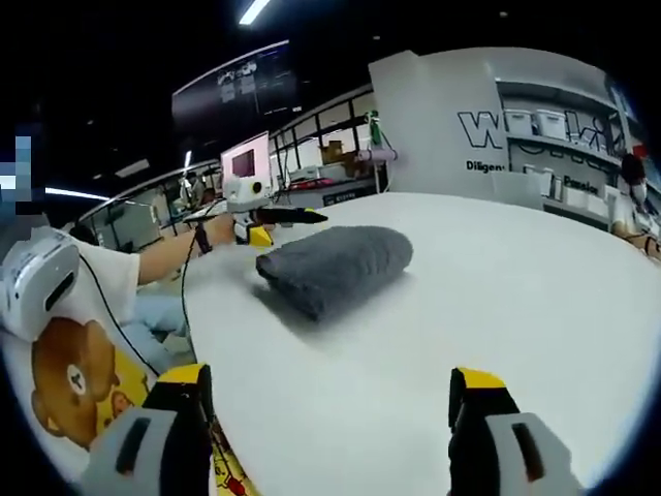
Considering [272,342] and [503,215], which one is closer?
[272,342]

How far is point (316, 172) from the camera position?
9.659 ft

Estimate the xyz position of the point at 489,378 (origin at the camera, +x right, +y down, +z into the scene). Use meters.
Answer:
(0.077, 0.055, 0.076)

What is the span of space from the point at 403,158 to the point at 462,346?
9.762 feet

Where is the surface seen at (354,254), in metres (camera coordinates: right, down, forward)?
(0.028, -0.015, 0.267)

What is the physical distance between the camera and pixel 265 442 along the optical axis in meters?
0.126

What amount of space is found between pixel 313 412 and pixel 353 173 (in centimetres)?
305.5

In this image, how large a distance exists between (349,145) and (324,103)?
1.117 metres

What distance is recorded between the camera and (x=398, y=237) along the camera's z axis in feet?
0.983

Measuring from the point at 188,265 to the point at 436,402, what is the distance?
2.307 feet

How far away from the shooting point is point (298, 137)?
15.360 ft

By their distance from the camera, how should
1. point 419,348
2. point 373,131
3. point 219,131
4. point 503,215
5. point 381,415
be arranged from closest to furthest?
point 381,415
point 419,348
point 503,215
point 219,131
point 373,131

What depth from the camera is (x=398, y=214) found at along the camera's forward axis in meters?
0.718

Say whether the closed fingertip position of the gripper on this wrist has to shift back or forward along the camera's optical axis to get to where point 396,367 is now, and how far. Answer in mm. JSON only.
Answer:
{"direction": "forward", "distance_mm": 57}

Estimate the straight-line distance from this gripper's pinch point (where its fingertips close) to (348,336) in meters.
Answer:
0.110

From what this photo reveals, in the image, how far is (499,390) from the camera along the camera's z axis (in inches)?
2.54

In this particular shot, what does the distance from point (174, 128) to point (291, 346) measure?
42.88 inches

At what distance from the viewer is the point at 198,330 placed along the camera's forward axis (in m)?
0.274

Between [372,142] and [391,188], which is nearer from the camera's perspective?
[372,142]

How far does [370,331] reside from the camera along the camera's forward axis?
23.6 centimetres

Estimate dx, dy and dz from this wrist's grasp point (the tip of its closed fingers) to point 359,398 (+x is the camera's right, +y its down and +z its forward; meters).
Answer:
(0.013, 0.057, 0.033)

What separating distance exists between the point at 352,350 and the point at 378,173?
2.820m

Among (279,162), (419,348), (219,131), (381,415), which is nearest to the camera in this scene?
(381,415)

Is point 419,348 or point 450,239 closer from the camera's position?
point 419,348

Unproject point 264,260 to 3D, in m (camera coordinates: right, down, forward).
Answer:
(-0.101, -0.009, 0.317)

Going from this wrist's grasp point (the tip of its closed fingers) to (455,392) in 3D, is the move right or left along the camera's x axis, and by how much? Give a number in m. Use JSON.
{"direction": "right", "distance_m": 0.050}

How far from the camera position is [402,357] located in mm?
194
